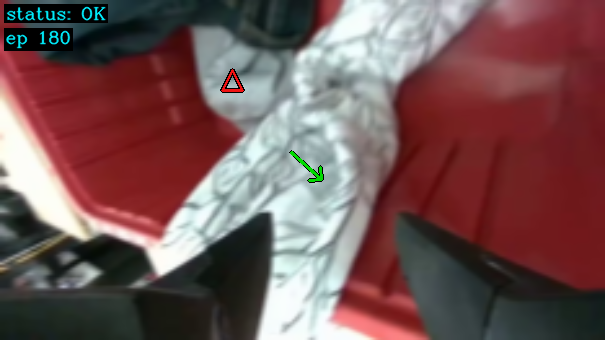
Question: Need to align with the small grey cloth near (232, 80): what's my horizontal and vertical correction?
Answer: 89 millimetres left / 37 millimetres up

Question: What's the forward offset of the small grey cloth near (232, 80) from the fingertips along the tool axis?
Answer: 243 millimetres

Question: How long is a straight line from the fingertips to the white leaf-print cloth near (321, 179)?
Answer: 80 millimetres

